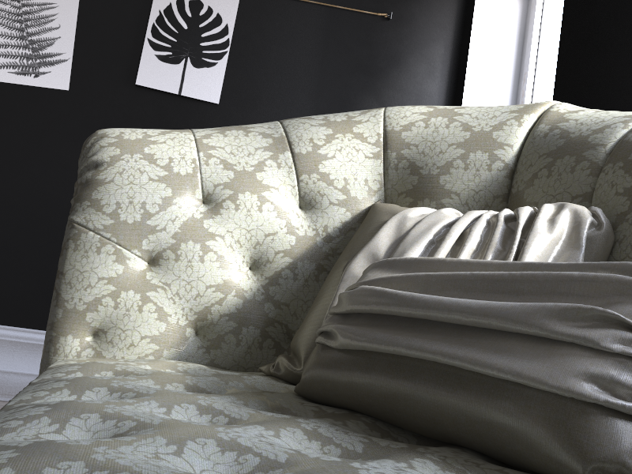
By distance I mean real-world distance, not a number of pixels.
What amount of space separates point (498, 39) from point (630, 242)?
2807 millimetres

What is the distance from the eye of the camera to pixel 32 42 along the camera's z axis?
3.21 metres

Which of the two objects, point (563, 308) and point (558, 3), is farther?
point (558, 3)

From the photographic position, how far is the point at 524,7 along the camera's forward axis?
3.80 metres

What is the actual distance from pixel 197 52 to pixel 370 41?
0.90 m

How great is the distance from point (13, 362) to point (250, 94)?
167 cm

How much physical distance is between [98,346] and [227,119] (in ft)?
7.16

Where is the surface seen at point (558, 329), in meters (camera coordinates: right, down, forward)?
(0.24, 0.09, 0.69)

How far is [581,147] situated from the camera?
1380 mm

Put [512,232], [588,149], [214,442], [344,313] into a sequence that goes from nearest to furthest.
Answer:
1. [214,442]
2. [344,313]
3. [512,232]
4. [588,149]

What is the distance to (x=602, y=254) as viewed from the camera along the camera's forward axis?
119cm

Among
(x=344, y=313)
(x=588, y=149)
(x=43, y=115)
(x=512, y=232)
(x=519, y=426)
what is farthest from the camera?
(x=43, y=115)

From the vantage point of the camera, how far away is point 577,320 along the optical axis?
0.70 meters

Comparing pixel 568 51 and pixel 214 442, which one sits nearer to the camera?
pixel 214 442

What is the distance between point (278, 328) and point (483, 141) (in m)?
0.60

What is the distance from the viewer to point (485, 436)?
2.33 ft

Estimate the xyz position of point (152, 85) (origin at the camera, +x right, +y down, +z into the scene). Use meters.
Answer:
(-0.78, -0.72, 3.32)

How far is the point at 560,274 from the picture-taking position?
2.52 ft

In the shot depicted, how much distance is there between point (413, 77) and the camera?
12.1 ft

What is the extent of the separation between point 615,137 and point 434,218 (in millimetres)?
383

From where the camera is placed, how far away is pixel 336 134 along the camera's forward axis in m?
1.63

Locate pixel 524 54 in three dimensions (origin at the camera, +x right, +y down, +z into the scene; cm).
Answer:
(109, -96, 375)

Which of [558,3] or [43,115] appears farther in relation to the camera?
[558,3]
